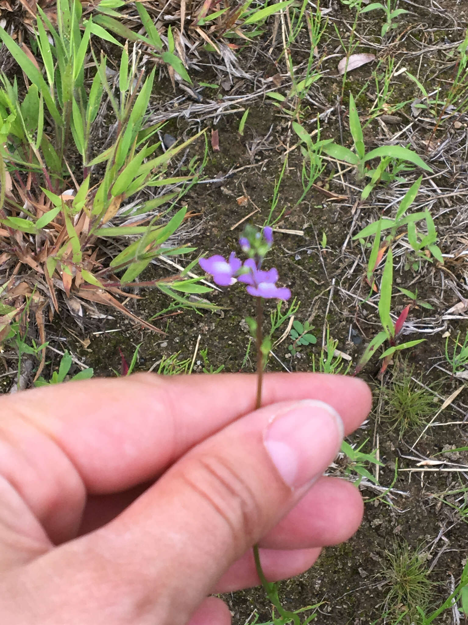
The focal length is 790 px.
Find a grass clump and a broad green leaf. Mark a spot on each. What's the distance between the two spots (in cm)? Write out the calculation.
Grass clump: at (407, 402), depth ≈ 42.2 cm
Broad green leaf: at (387, 294), depth ≈ 38.9 cm
Difference across the image ≈ 6.0 cm
Depth difference = 42.2 − 38.9 = 3.3 cm
Straight-line distance = √(difference across the image² + depth difference²) = √(6.0² + 3.3²) = 6.8 cm
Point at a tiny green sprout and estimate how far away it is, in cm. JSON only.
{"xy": [64, 372], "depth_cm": 40.0}
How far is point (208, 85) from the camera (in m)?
0.467
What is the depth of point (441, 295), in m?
0.449
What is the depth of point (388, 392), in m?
0.428
